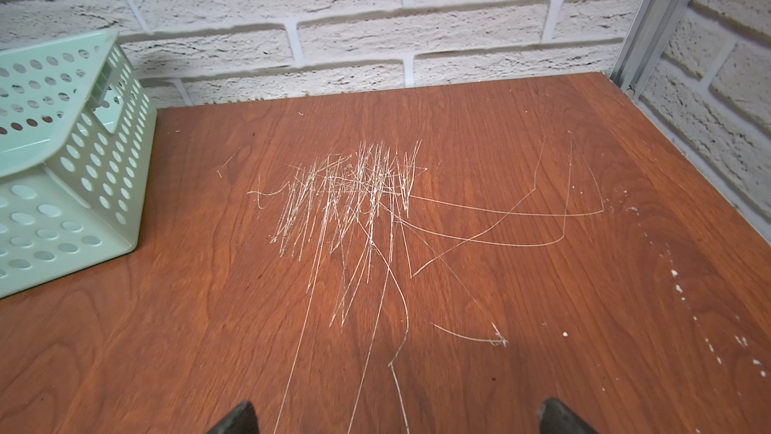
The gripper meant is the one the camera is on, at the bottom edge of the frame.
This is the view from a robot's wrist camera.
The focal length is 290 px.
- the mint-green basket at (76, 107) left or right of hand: left
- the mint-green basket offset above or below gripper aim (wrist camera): up 3.3in
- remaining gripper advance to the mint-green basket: 6.1in
